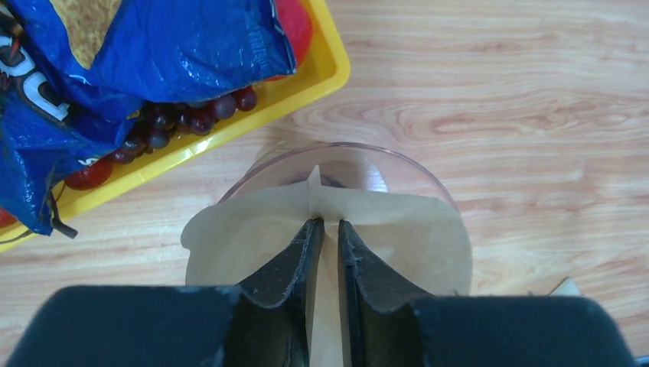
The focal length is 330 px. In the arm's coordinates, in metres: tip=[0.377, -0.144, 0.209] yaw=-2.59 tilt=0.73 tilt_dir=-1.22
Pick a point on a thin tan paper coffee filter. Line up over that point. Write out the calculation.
Thin tan paper coffee filter: pixel (409, 225)
Where the gripper would land: (294, 170)
Error right in the image: about 0.033 m
Error up in the image: about 0.002 m
Image right, in the arm's axes = (cos(yaw), sin(yaw)) = (cos(-2.59), sin(-2.59)) = (-0.852, -0.524)
Image up, in the arm's axes = (-sin(yaw), cos(yaw)) = (0.524, -0.852)
Move = error right * image right + error up * image up = 0.033 * (-0.852, -0.524) + 0.002 * (0.524, -0.852) = (-0.027, -0.019) m
Goal = tip + move = (0.377, -0.144) + (-0.027, -0.019) = (0.350, -0.163) m
Length of the move = sqrt((-0.027)^2 + (-0.019)^2) = 0.033 m
Lined up before the move (within 0.02 m)? 0.033 >= 0.02, so no
